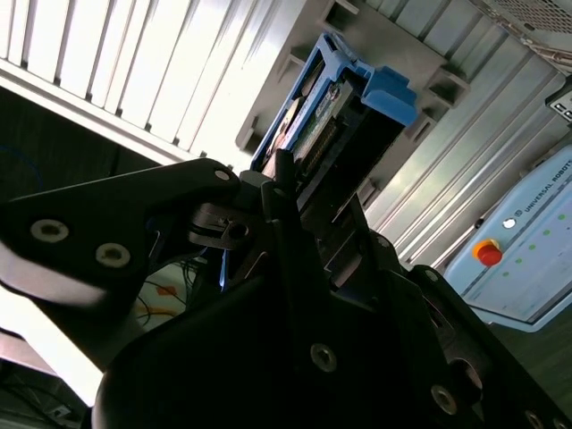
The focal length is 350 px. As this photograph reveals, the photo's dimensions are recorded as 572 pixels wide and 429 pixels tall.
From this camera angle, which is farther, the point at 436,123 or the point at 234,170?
the point at 234,170

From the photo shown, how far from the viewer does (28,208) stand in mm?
71

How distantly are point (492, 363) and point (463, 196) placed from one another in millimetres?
452

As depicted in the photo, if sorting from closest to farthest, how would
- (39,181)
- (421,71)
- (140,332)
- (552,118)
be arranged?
(140,332) < (421,71) < (552,118) < (39,181)

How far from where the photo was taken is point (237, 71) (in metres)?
0.423

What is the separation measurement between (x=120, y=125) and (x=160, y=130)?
0.053 metres

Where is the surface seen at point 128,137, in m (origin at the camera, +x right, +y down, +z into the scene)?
(-0.211, -0.101, 0.473)

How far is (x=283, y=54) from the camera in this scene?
406 millimetres

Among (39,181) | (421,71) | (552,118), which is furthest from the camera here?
(39,181)

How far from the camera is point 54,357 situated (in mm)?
71

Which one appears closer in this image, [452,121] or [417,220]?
[452,121]

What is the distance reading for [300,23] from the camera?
38.8 centimetres

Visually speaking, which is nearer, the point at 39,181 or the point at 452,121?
the point at 452,121

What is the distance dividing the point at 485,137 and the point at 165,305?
149.8 cm

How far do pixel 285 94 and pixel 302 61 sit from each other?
0.191 feet

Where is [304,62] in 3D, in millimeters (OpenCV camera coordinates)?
(20, -160, 374)

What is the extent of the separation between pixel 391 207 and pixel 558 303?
34.0 cm

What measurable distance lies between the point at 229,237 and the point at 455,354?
77 mm

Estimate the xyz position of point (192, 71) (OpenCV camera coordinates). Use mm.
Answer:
(-112, -170, 426)

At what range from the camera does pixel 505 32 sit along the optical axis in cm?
38.9

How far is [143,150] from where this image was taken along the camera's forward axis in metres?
0.483

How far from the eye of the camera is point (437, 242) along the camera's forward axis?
0.542m

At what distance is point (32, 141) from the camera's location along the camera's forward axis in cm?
134.5
